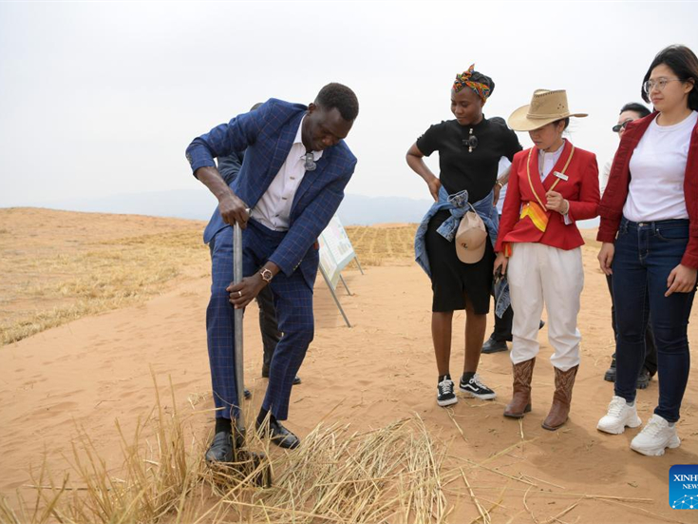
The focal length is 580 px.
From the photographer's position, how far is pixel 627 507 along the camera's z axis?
8.95 ft

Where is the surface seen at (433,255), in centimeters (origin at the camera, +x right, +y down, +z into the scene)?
(58, -5, 396)

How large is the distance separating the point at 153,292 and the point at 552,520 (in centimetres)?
744

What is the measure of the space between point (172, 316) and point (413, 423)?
4.27 metres

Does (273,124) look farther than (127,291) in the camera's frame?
No

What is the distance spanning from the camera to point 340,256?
7.91 m

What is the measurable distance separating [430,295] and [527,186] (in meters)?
5.18

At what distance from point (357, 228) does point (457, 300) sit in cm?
1857

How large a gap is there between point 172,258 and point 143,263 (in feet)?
3.39

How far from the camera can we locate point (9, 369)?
5.14 meters

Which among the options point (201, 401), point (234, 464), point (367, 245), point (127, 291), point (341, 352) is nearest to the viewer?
point (234, 464)

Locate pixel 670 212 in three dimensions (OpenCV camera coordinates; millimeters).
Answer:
(1741, -267, 3132)

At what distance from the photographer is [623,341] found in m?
3.46

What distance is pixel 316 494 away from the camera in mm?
2777

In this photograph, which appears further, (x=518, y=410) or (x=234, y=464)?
(x=518, y=410)

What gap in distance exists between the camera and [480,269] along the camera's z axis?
3.94m

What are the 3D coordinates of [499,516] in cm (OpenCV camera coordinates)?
(69, 118, 268)

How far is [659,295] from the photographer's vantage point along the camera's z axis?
3.18m

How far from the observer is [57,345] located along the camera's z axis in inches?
231

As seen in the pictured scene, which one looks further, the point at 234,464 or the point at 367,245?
the point at 367,245

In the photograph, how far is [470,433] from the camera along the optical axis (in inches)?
142

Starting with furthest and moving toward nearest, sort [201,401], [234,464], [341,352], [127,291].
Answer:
[127,291]
[341,352]
[201,401]
[234,464]

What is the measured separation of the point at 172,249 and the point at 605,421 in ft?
45.7
